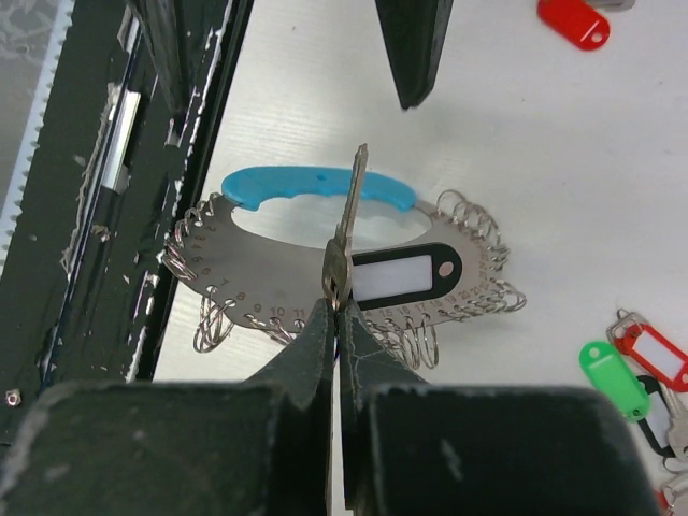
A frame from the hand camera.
Between pixel [301, 292] and pixel [26, 188], the one more in the foreground is pixel [301, 292].
Relative to the camera, pixel [481, 73] sits at a depth of 10.5 in.
The straight-line distance between pixel [302, 188] and pixel [540, 248] is 5.9 in.
Looking through the camera, pixel [533, 75] is about 10.4 in away.
Pixel [285, 235] and pixel [301, 292] are 4.5 in apart.
